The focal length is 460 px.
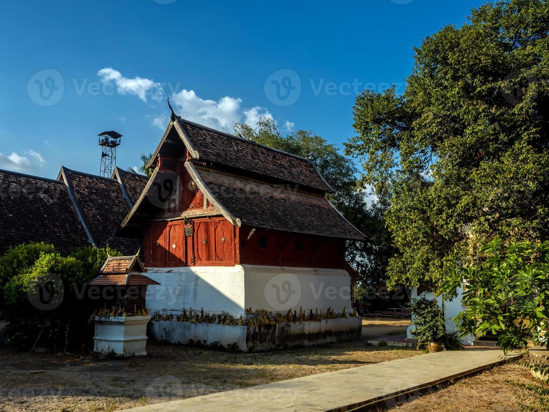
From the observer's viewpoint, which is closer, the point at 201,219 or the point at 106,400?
the point at 106,400

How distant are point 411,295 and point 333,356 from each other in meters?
5.50

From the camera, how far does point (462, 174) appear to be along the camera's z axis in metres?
15.6

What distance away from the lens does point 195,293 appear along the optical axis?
17626 millimetres

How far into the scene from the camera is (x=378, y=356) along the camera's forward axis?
50.5ft

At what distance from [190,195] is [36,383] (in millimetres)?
9740

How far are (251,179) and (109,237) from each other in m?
7.82

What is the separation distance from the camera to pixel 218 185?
17.8m

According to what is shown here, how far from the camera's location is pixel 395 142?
20.1m

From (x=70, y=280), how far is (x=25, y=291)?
4.06 ft

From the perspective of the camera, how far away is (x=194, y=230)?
59.8ft

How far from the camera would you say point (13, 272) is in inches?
566

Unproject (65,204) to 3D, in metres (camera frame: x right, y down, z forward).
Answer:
(-10.42, -0.08, 22.98)

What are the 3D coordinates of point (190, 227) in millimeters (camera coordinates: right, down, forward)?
(-3342, 860, 18288)

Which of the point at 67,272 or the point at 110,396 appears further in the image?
the point at 67,272

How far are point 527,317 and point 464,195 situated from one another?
394 inches

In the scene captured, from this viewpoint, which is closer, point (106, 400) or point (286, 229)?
point (106, 400)

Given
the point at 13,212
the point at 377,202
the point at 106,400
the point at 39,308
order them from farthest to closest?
1. the point at 377,202
2. the point at 13,212
3. the point at 39,308
4. the point at 106,400

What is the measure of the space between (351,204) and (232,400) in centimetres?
2768

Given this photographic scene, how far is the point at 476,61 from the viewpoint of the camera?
15.5 meters

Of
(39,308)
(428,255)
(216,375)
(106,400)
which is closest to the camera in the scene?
(106,400)

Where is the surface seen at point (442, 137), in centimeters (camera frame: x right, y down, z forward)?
(618, -251, 1683)

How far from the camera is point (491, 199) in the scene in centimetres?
1427
